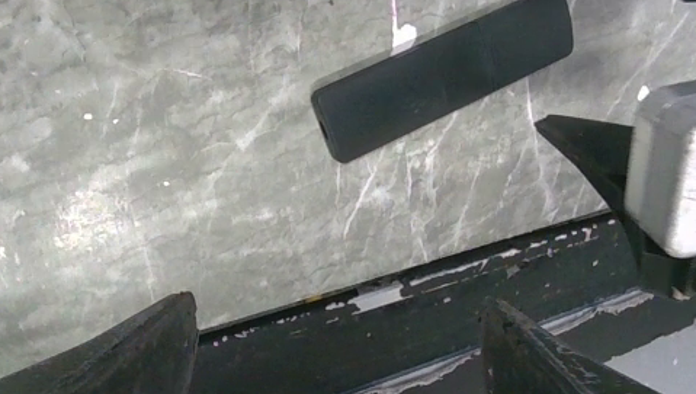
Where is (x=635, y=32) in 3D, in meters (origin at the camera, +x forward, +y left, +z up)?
(0.379, -0.174, 0.099)

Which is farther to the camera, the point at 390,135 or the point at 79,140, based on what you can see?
the point at 390,135

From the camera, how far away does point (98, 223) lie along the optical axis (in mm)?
288

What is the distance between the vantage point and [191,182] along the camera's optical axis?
300 millimetres

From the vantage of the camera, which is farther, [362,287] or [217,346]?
[362,287]

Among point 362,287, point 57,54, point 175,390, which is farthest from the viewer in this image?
point 362,287

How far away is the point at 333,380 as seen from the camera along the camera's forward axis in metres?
0.36

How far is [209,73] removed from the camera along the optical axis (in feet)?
0.95

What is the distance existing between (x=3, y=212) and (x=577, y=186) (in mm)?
320

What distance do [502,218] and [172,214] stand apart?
195mm

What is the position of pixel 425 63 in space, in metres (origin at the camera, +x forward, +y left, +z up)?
(0.317, -0.039, 0.066)

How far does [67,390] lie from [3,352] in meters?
0.24

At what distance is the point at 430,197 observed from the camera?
1.167ft

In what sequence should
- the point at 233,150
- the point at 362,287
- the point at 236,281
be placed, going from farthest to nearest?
the point at 362,287
the point at 236,281
the point at 233,150

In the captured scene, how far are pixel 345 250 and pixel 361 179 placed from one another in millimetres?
41

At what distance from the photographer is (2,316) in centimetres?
28.3

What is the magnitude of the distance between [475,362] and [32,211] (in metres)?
0.27

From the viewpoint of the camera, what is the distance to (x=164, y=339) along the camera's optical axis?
0.406ft

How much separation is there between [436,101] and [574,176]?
0.12 m

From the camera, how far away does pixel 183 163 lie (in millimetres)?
296

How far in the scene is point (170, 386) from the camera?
128 mm

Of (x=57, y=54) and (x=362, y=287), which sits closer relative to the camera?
(x=57, y=54)

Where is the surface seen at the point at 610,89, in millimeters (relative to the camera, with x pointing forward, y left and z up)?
(386, -162, 66)
